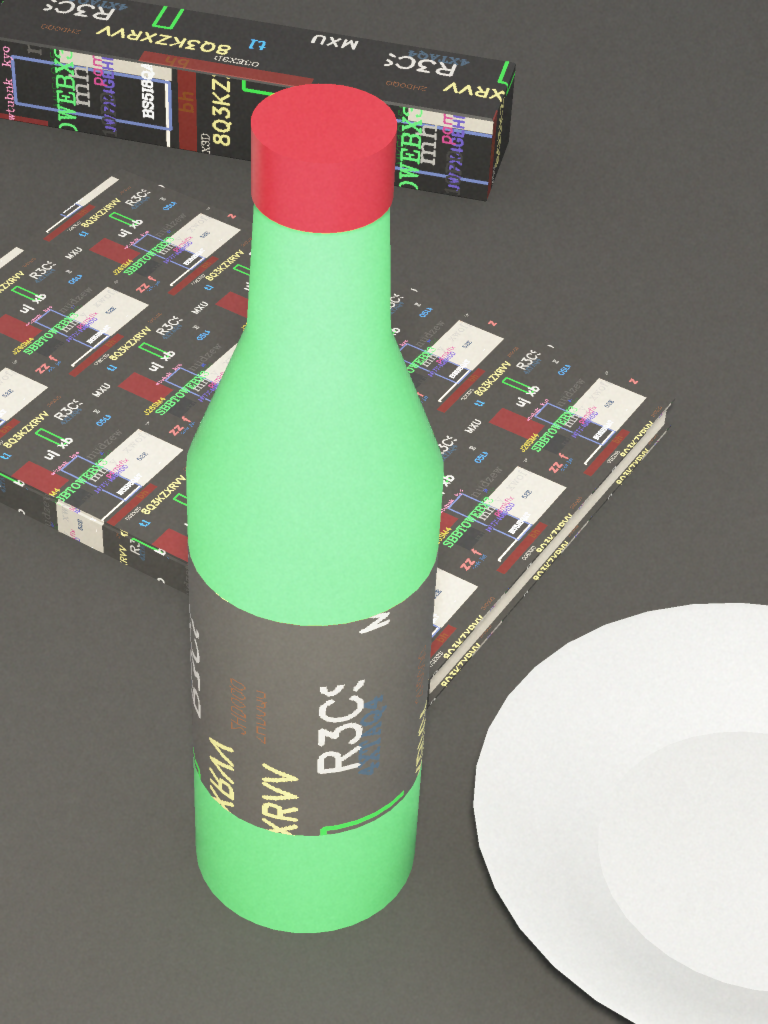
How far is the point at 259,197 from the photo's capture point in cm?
46.5

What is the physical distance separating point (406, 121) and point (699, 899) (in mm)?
348

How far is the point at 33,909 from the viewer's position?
597 millimetres

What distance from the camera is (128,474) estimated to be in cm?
70.8

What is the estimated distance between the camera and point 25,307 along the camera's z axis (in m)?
0.769

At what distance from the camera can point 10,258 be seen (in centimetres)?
79.0

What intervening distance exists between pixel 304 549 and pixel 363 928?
0.140 m

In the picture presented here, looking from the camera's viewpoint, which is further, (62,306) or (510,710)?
(62,306)

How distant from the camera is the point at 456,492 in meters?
0.707

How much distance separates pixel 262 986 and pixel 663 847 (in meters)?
0.117

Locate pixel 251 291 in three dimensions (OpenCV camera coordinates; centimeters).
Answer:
(-2.9, -4.7, 48.5)

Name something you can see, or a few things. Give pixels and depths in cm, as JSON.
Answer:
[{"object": "bottle", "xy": [313, 541], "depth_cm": 50.1}]

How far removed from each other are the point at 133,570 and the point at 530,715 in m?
0.140

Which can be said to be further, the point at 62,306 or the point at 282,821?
the point at 62,306

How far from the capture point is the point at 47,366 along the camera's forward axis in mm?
746

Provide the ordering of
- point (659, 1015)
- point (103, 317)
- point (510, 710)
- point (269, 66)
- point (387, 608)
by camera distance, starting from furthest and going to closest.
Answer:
1. point (269, 66)
2. point (103, 317)
3. point (510, 710)
4. point (659, 1015)
5. point (387, 608)

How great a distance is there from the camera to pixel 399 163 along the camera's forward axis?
0.847 m

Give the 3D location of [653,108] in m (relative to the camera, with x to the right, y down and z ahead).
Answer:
(0.108, -0.162, 0.903)
